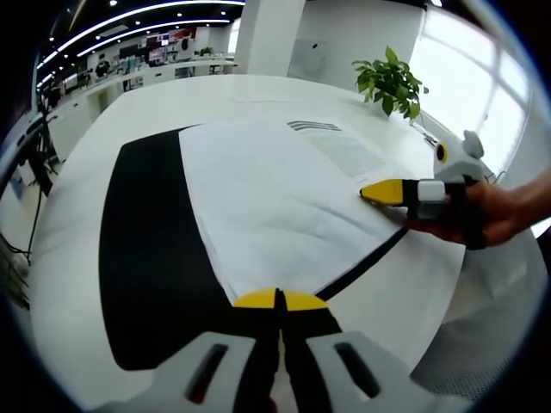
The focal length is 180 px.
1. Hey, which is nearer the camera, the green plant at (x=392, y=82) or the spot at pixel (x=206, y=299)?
the spot at pixel (x=206, y=299)
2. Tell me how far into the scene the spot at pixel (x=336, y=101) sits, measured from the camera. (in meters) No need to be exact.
0.65 metres
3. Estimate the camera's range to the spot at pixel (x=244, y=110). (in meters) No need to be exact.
0.36 metres
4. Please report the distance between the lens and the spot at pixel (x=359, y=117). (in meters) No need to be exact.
0.53 metres
